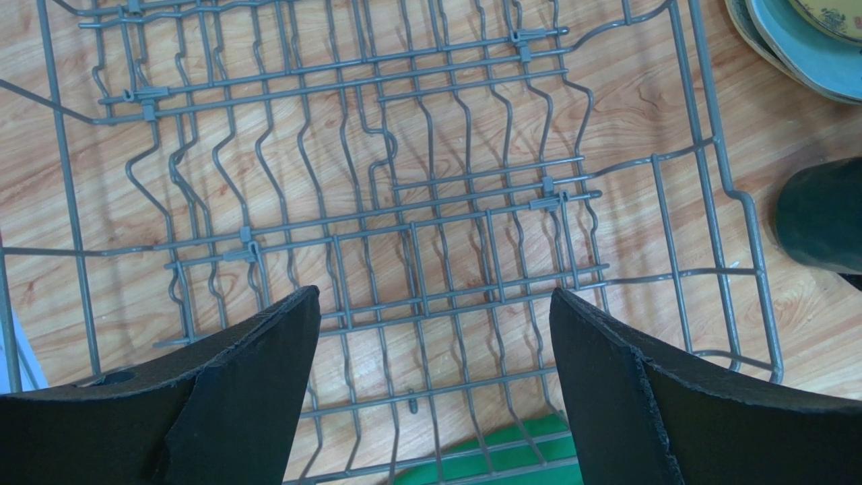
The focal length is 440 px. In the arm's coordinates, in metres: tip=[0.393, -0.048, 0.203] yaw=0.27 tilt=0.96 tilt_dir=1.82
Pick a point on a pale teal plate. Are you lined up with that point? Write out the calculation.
Pale teal plate: at (800, 55)
Where the gripper would land, going straight down: (431, 291)
Offset right in the image: about 0.271 m
Offset up in the image: about 0.176 m
Image right, in the arm's axes = (cos(yaw), sin(yaw)) = (cos(0.27), sin(0.27)) = (0.964, 0.267)
Image up, in the arm's axes = (-sin(yaw), cos(yaw)) = (-0.267, 0.964)
Move = offset right * image right + offset up * image up = 0.271 * (0.964, 0.267) + 0.176 * (-0.267, 0.964) = (0.214, 0.242) m
Goal = tip + move = (0.393, -0.048) + (0.214, 0.242) = (0.607, 0.194) m
Length of the move = sqrt(0.214^2 + 0.242^2) = 0.323 m
Lined up (within 0.02 m)? 0.323 >= 0.02, so no
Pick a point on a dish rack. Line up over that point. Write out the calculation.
Dish rack: at (455, 201)
Where the gripper would land, going straight down: (431, 291)
Offset right in the image: about 0.018 m
Offset up in the image: about 0.070 m
Image right, in the arm's axes = (cos(yaw), sin(yaw)) = (cos(0.27), sin(0.27)) = (0.964, 0.267)
Image up, in the arm's axes = (-sin(yaw), cos(yaw)) = (-0.267, 0.964)
Move = offset right * image right + offset up * image up = 0.018 * (0.964, 0.267) + 0.070 * (-0.267, 0.964) = (-0.001, 0.072) m
Goal = tip + move = (0.393, -0.048) + (-0.001, 0.072) = (0.392, 0.024) m
Length of the move = sqrt((-0.001)^2 + 0.072^2) = 0.072 m
Lined up before the move (within 0.02 m)? 0.072 >= 0.02, so no
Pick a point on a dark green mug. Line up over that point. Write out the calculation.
Dark green mug: at (824, 217)
Where the gripper would land, going straight down: (431, 291)
Offset right in the image: about 0.272 m
Offset up in the image: about 0.054 m
Image right, in the arm's axes = (cos(yaw), sin(yaw)) = (cos(0.27), sin(0.27)) = (0.964, 0.267)
Image up, in the arm's axes = (-sin(yaw), cos(yaw)) = (-0.267, 0.964)
Move = offset right * image right + offset up * image up = 0.272 * (0.964, 0.267) + 0.054 * (-0.267, 0.964) = (0.248, 0.125) m
Goal = tip + move = (0.393, -0.048) + (0.248, 0.125) = (0.641, 0.077) m
Length of the move = sqrt(0.248^2 + 0.125^2) = 0.278 m
Lined up before the move (within 0.02 m)? 0.278 >= 0.02, so no
